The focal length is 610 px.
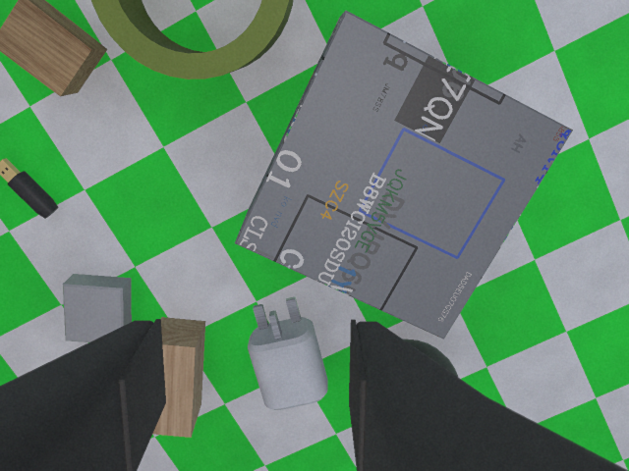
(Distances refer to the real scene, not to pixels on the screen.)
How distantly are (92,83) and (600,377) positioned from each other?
0.384 metres

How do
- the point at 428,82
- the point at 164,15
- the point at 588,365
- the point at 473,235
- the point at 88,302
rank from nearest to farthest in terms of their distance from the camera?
the point at 428,82 → the point at 473,235 → the point at 164,15 → the point at 88,302 → the point at 588,365

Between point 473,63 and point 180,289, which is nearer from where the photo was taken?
point 473,63

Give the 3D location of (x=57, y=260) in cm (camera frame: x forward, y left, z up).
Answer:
(39.5, 16.7, -1.6)

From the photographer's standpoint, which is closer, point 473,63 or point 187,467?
point 473,63

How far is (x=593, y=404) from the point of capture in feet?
1.402

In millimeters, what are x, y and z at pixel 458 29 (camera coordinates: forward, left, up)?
(352, -83, 119)

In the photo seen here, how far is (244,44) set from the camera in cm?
30.9

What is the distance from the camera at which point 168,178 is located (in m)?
0.379

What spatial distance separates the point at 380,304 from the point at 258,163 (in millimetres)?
119

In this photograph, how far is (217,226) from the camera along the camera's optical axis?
0.388m

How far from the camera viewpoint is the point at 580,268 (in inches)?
15.61

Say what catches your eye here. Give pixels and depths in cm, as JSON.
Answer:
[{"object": "charger", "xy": [287, 359], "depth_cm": 37.7}, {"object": "plug", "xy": [28, 189], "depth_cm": 36.8}, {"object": "box", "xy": [398, 177], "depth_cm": 30.3}, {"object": "block", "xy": [49, 46], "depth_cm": 33.0}]

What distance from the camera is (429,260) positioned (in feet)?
1.037

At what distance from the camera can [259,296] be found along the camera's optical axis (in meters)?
0.403

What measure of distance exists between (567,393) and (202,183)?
0.947 ft

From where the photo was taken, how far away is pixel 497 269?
397 mm

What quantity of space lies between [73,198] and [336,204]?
0.180 m
